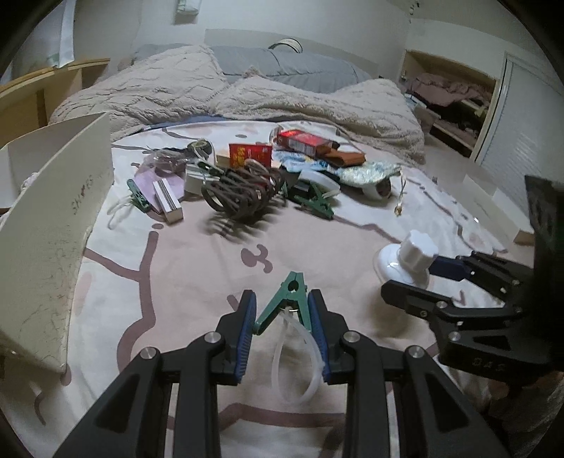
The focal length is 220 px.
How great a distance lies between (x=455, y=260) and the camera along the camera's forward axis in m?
0.141

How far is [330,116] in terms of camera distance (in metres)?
0.503

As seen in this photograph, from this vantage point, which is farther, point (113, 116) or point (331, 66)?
point (331, 66)

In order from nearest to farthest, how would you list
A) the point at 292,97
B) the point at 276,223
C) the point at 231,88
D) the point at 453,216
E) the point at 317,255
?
the point at 317,255 → the point at 276,223 → the point at 453,216 → the point at 292,97 → the point at 231,88

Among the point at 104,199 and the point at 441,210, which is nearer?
the point at 104,199

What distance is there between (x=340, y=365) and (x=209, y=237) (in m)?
0.186

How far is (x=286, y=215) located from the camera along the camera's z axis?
0.855 feet

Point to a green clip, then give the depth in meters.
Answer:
(287,299), 0.116 meters

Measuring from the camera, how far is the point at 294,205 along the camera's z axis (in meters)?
0.278

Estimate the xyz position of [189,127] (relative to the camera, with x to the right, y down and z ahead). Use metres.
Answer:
(-0.213, -0.270, 0.427)

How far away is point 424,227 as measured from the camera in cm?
28.7

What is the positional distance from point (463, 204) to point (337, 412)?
1.958ft

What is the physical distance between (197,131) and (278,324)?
0.454 meters

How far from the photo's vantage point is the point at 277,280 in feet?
0.626

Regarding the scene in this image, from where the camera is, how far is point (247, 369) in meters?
0.131

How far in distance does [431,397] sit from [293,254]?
17.9cm

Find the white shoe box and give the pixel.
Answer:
(60, 226)

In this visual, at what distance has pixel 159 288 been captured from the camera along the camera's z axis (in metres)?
0.166

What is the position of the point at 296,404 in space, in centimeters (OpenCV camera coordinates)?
(1.1, 11.0, 11.5)
